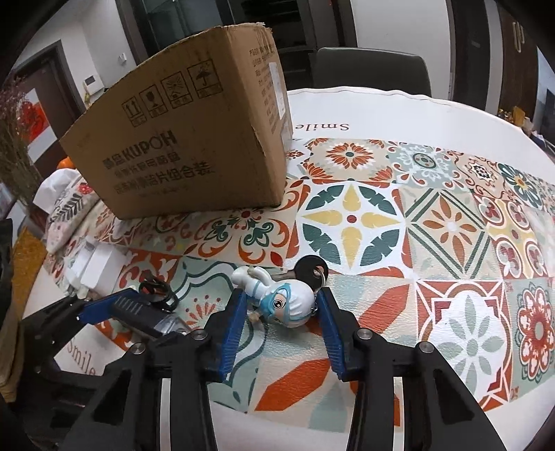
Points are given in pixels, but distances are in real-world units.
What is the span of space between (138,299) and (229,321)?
0.305 ft

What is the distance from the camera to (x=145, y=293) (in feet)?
0.445

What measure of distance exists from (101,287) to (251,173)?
0.181m

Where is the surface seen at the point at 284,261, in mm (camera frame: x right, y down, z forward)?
(3, 15, 150)

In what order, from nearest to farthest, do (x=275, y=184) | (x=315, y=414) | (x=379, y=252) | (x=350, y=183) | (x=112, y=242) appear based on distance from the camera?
1. (x=315, y=414)
2. (x=379, y=252)
3. (x=275, y=184)
4. (x=350, y=183)
5. (x=112, y=242)

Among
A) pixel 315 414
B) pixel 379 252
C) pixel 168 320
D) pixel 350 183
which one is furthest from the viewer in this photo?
pixel 350 183

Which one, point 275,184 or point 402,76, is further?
point 402,76

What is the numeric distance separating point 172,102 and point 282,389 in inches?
7.34

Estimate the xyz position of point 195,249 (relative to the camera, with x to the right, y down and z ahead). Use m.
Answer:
(-0.073, 0.009, 0.173)

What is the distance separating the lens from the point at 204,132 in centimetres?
12.5

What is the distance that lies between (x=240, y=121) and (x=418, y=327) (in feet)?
0.549

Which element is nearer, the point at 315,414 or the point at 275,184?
the point at 315,414

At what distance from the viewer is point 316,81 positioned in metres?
0.539

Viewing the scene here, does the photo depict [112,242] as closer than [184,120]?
No

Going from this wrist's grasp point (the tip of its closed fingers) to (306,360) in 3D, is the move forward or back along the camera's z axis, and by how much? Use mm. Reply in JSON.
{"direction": "back", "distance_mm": 23}

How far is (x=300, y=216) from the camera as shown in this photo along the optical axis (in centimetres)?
17.3

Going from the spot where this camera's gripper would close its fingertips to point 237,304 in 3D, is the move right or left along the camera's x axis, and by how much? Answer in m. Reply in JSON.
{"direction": "left", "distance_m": 0.022}

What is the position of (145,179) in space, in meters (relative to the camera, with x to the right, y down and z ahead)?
(-0.127, -0.056, 0.166)

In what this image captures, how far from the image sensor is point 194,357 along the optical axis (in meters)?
0.062

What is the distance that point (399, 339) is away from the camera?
0.101 metres

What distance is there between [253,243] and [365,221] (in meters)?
0.090

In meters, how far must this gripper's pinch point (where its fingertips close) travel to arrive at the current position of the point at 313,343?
0.035

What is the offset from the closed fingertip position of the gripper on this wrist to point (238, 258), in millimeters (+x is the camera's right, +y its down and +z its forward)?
(-33, -21, 30)

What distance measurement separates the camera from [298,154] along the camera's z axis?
0.234m

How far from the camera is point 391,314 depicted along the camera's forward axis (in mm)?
111

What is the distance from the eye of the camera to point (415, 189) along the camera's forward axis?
0.168 m

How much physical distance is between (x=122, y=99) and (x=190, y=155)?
7.5 centimetres
